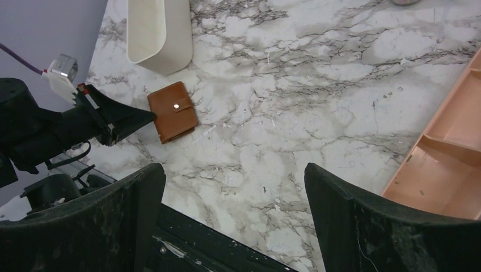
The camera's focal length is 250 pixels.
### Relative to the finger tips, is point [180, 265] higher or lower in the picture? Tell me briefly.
In the picture, point [180, 265] appears lower than the finger tips.

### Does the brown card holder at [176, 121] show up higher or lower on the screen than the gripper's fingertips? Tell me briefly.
In the picture, the brown card holder at [176, 121] appears higher than the gripper's fingertips.

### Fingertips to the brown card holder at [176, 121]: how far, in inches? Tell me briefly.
13.3 in in a straight line.

